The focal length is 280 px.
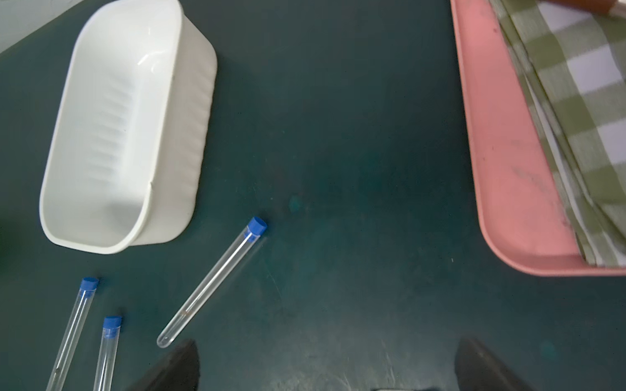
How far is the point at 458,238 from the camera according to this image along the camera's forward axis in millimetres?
208

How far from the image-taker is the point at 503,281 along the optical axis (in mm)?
192

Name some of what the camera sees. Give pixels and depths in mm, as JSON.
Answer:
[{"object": "green checked cloth", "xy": [607, 103], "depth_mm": 177}, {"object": "pink tray", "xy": [511, 147], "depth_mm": 197}]

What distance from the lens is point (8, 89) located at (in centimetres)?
54.7

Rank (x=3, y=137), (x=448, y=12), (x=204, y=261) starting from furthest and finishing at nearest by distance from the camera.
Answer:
(x=3, y=137) > (x=204, y=261) > (x=448, y=12)

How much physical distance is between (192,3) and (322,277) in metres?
0.370

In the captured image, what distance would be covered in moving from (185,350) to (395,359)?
171mm

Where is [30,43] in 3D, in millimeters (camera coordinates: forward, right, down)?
(541, -524, -262)

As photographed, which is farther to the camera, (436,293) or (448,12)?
(448,12)

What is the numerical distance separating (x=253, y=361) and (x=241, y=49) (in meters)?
0.309

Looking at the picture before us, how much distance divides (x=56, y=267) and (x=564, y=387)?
56.1 centimetres

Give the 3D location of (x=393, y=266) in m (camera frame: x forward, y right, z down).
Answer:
(0.223, 0.065, 0.053)

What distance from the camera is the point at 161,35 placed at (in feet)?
1.175

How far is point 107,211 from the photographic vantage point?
1.151 feet

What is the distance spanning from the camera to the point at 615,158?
171 millimetres

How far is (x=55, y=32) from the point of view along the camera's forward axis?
1.675 feet

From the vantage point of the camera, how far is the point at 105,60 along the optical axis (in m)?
0.347
